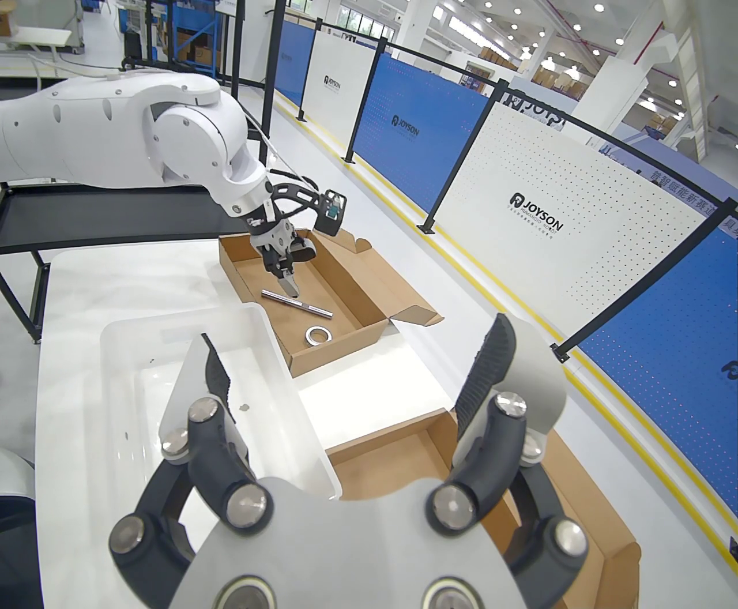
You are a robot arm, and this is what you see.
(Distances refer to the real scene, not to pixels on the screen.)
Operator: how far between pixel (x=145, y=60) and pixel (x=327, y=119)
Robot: 1.87 m
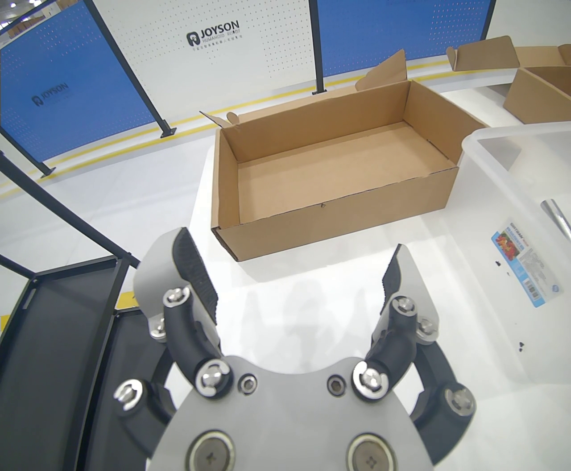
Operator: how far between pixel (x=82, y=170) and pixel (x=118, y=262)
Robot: 1.74 m
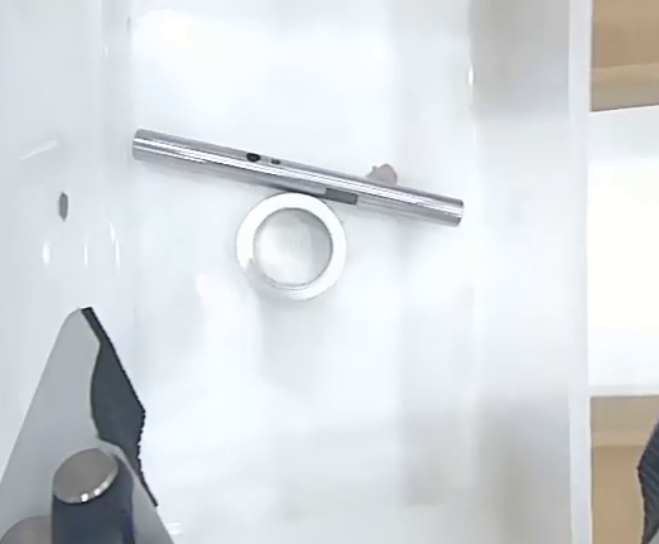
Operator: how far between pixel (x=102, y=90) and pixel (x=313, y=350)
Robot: 0.15 m
